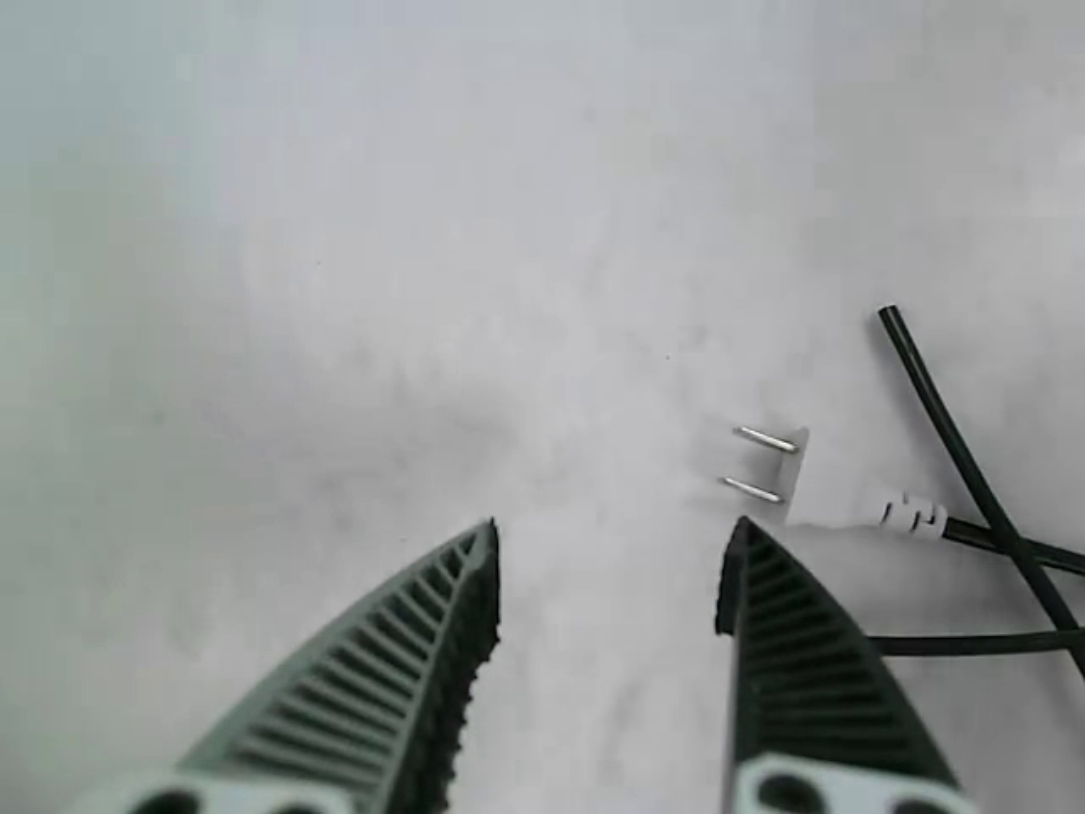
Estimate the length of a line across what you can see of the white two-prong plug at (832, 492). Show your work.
Real size ≈ 1.9 cm
Opposite edges: (814, 524), (850, 461)
Size in pixels = √((850 − 814)² + (524 − 461)²) = 73 px
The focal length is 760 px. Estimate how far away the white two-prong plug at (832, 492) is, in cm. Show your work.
Depth = focal length × real size / size in pixels = 760 × 1.9 / 73 = 19.8 cm
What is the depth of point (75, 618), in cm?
20.0
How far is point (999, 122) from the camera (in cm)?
20.3
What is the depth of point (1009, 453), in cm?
19.1
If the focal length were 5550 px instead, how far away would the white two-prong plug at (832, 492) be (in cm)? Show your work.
Depth = focal length × real size / size in pixels = 5550 × 1.9 / 73 = 144.5 cm
